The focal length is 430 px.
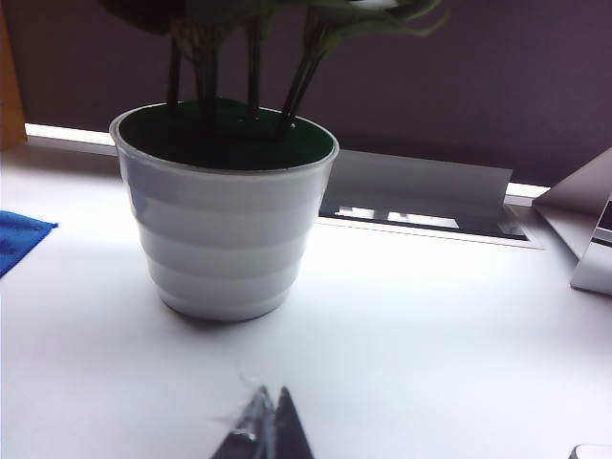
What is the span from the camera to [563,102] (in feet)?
1.860

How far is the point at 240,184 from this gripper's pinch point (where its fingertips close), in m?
0.185

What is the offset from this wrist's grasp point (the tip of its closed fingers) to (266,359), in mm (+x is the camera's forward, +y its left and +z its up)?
(219, 25, -55)

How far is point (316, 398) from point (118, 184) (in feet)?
1.266

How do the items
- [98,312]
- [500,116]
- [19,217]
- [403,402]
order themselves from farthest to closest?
[500,116]
[19,217]
[98,312]
[403,402]

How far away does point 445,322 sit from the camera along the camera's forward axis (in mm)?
372

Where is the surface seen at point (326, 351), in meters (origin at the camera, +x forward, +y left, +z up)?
(0.326, -0.009, -0.091)

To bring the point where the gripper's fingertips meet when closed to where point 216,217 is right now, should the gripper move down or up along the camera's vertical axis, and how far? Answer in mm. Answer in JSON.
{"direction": "up", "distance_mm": 46}

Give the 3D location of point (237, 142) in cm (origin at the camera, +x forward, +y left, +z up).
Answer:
(32.6, 5.7, 6.7)

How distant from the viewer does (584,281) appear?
44.1cm

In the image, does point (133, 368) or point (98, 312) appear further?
point (98, 312)

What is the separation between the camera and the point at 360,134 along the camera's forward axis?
0.601 meters

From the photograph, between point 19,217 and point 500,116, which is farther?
point 500,116

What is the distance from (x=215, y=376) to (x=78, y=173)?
1.257 ft

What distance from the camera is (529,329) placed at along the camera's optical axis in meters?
0.378

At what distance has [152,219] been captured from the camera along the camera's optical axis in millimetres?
295

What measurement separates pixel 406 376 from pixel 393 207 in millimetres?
291

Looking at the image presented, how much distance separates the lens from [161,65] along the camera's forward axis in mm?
575

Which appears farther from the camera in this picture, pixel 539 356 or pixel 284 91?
pixel 284 91

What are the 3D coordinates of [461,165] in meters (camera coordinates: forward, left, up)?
(0.583, -0.197, 0.087)

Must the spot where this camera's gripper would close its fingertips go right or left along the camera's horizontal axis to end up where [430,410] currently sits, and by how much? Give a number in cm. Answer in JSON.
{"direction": "right", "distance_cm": 8.7}

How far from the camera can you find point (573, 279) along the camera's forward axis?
44.5 centimetres

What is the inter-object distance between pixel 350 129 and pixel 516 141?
22.7 centimetres

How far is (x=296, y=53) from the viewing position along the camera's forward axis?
0.565 metres

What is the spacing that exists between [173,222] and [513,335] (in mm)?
289

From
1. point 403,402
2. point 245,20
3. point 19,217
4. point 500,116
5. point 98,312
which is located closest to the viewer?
point 245,20

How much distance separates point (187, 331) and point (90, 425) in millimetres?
91
